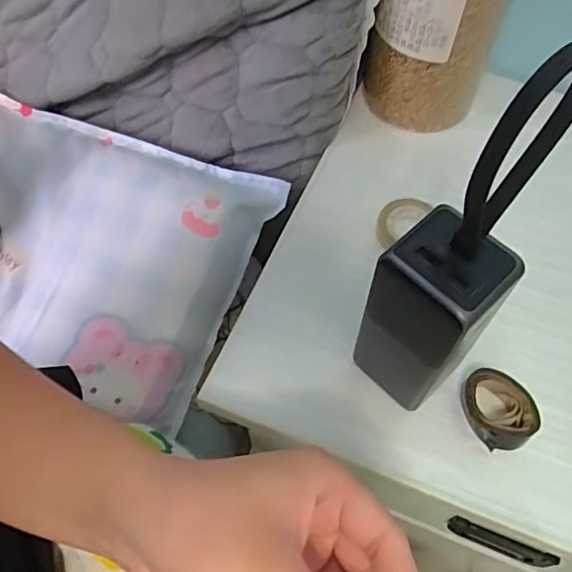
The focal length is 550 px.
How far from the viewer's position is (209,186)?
0.462 m

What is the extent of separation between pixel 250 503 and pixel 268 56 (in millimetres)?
334

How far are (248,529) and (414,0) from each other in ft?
1.165

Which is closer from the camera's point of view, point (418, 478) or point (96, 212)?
point (418, 478)

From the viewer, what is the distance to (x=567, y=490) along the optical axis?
12.78 inches

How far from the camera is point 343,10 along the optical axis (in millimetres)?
384

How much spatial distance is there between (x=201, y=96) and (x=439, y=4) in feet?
0.655

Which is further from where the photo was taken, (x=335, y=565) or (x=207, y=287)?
(x=207, y=287)

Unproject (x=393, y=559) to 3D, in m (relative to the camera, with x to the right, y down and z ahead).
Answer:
(0.043, 0.110, 0.217)

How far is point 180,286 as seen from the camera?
17.43 inches

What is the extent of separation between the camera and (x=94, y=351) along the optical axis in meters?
0.425

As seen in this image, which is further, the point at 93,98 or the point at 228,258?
the point at 93,98

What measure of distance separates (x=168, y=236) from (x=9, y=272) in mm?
131

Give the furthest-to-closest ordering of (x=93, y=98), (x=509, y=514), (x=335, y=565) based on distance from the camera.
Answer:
(x=93, y=98) > (x=509, y=514) > (x=335, y=565)

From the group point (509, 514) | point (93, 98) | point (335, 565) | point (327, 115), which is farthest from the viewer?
point (93, 98)

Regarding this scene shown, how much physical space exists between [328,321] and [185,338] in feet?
0.413

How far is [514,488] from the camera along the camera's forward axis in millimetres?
324

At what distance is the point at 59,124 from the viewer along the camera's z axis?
0.516 metres

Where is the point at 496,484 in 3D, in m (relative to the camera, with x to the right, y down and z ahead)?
(0.126, 0.119, 0.324)

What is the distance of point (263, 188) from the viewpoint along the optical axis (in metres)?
0.473

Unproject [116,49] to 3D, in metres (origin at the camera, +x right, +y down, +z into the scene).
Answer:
(-0.133, -0.185, 0.440)

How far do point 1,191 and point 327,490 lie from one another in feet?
1.332

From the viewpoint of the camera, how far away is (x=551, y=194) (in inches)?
17.55
